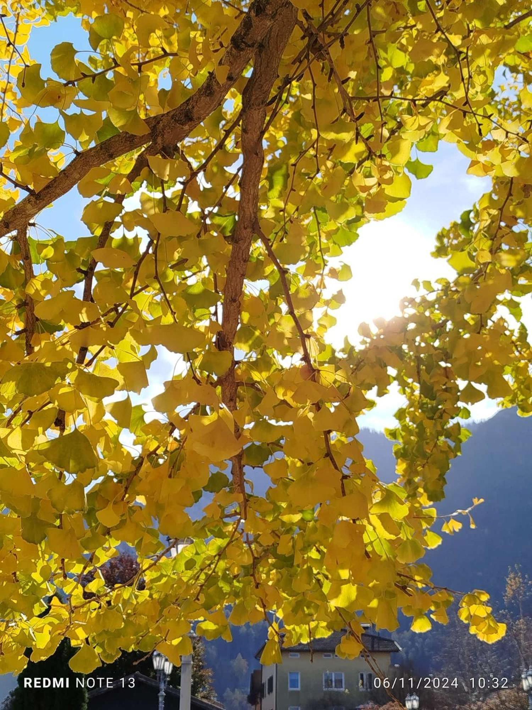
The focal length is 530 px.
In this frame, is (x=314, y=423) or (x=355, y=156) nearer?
(x=314, y=423)

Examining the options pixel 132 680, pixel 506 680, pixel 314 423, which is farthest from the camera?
pixel 506 680

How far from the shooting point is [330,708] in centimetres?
1878

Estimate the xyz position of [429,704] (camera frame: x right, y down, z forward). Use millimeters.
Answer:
(5085, 10860, 16516)

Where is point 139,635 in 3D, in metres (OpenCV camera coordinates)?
(-0.35, 0.79, 1.49)

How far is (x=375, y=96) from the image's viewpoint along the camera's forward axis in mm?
1196

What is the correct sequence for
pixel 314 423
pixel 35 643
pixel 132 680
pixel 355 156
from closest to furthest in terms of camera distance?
pixel 314 423 → pixel 355 156 → pixel 35 643 → pixel 132 680

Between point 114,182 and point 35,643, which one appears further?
point 35,643

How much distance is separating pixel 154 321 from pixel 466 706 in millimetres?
19992

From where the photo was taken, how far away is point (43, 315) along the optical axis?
0.69 metres

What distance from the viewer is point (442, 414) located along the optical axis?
248 cm

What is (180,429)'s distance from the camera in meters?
0.84

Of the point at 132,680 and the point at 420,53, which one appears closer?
the point at 420,53

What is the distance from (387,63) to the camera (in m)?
1.22

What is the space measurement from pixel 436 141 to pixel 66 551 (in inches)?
44.4

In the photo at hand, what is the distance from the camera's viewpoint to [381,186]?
970mm

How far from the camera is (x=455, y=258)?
1.07 meters

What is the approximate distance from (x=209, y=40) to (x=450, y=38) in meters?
0.46

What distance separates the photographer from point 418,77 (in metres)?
1.34

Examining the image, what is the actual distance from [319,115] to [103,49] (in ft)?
2.51

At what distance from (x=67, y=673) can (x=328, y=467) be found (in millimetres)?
9399

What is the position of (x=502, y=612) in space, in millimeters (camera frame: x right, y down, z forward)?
(11224, 12234, 25188)

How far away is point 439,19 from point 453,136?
29cm
